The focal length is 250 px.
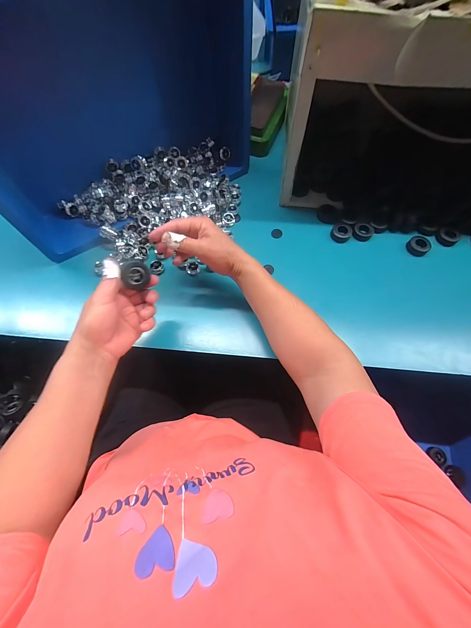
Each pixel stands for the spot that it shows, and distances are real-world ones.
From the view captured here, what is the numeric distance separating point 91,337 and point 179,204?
323mm

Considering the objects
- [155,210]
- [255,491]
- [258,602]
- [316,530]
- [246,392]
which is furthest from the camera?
[246,392]

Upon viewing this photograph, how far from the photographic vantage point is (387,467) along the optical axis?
226mm

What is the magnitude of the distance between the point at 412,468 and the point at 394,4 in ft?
1.70

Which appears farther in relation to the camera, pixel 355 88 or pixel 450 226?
pixel 355 88

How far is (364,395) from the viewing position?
0.943 ft

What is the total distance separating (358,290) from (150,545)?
0.70 meters

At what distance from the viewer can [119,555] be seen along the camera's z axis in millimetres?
175

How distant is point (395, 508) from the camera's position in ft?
0.63

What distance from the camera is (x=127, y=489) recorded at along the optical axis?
23.1cm

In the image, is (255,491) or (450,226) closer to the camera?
(255,491)

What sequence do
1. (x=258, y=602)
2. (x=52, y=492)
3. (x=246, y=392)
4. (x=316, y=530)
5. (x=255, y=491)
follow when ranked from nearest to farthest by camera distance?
(x=258, y=602), (x=316, y=530), (x=255, y=491), (x=52, y=492), (x=246, y=392)

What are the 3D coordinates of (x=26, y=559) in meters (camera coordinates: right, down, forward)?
(-0.167, 0.196, 0.201)

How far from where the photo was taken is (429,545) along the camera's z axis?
0.17 meters

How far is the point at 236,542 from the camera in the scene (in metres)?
0.18

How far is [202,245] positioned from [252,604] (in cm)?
33.5

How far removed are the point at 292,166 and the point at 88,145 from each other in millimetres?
407

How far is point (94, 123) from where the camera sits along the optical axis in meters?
0.50

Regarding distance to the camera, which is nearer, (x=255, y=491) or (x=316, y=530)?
(x=316, y=530)

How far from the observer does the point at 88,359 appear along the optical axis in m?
0.28

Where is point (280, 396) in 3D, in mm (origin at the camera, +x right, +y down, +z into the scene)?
(93, 170, 518)

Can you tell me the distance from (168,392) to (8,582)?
1.230 feet

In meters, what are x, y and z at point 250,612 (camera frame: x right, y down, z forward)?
(0.009, 0.171, 0.144)
